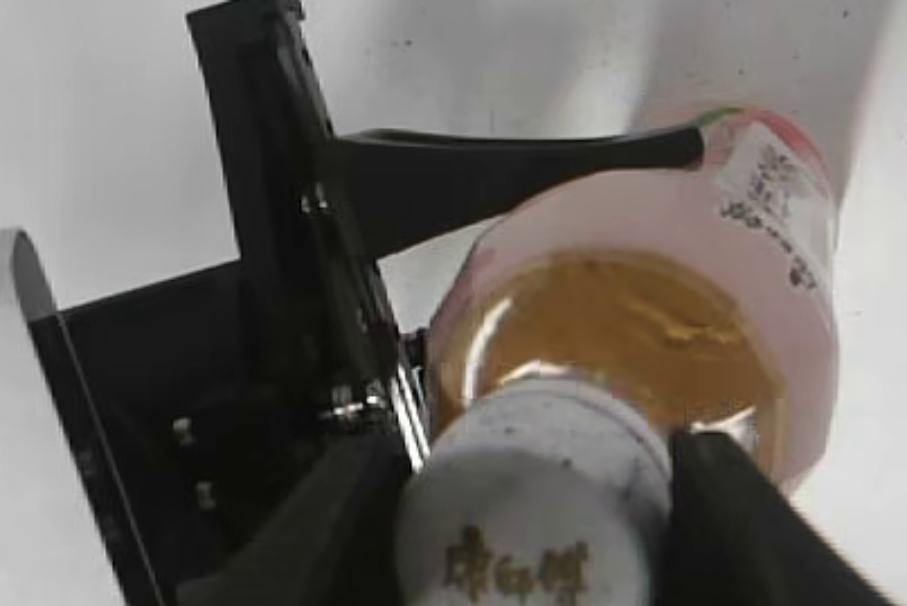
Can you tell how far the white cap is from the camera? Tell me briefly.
Close to 4.2 in.

